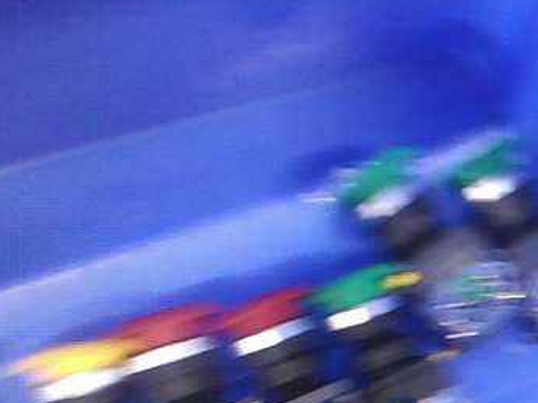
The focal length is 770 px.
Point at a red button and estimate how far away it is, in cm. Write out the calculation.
Position in the image: (170, 326)
Edge pixels: (126, 338), (215, 314)
Apparent span = sqrt((215 - 126)^2 + (338 - 314)^2) = 92 px
True span: about 2.9 cm
Depth = focal length * true span / apparent span = 770 * 2.9 / 92 = 24.3 cm
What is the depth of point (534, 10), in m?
0.281
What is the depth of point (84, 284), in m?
0.277
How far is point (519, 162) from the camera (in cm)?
29.5
